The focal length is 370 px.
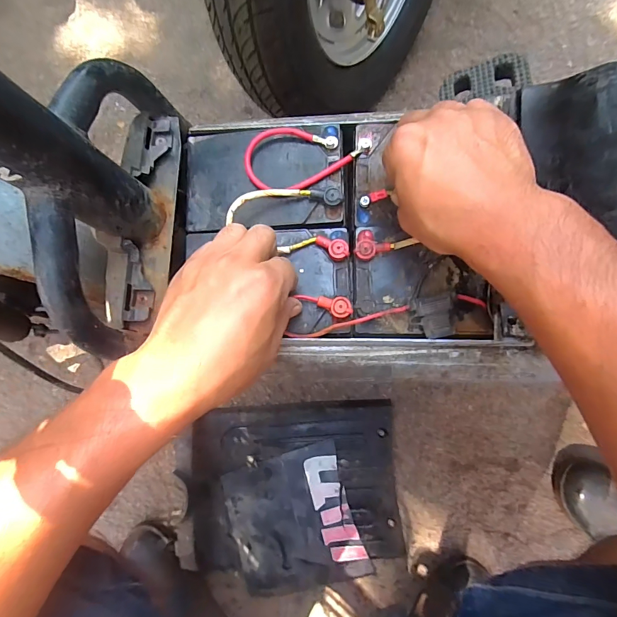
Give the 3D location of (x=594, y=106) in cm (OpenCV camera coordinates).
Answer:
(20.1, -14.2, 26.3)

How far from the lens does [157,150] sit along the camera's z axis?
338mm

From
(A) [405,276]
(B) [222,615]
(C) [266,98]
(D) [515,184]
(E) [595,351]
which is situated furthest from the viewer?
(B) [222,615]

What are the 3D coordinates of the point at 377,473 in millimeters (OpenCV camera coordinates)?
(102, 243, 551)

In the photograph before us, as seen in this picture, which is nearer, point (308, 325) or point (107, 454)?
point (107, 454)

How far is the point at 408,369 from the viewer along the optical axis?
12.67 inches

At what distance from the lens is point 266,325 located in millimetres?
236

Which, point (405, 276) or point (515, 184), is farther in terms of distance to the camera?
point (405, 276)

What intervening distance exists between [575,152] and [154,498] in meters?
0.67

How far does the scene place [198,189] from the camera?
0.36 meters

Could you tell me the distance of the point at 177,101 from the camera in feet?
2.29

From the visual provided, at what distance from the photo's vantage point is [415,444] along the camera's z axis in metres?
0.57

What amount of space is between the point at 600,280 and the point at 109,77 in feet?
1.13

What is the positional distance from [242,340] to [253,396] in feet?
1.29

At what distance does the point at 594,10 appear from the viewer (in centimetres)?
67.6

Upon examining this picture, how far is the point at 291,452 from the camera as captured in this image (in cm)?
56.2

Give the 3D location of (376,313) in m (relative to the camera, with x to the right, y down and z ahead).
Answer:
(0.057, 0.004, 0.312)

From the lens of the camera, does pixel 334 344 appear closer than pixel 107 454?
No

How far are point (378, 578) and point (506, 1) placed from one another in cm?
101.0

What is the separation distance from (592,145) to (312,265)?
0.22m

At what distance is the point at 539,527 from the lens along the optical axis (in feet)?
1.80

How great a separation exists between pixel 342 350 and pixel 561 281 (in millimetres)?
175

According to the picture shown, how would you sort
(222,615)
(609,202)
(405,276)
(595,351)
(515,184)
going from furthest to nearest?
(222,615) > (405,276) > (609,202) > (515,184) > (595,351)
